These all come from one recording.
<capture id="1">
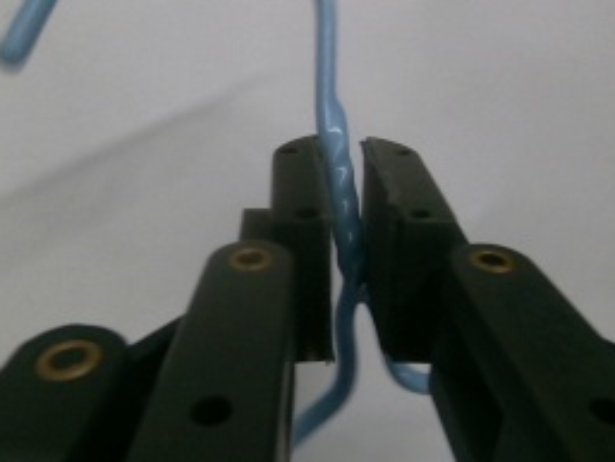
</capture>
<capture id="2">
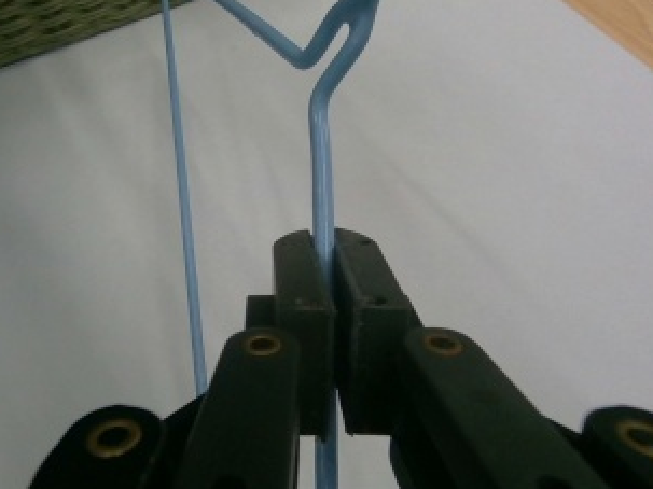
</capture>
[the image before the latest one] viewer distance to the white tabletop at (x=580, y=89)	9.2in
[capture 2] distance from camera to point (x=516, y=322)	10.0in
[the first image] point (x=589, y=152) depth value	8.7in
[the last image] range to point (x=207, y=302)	9.7in
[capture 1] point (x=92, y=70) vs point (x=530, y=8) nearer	point (x=92, y=70)
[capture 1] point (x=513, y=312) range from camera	2.6in
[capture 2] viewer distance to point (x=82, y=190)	10.7in
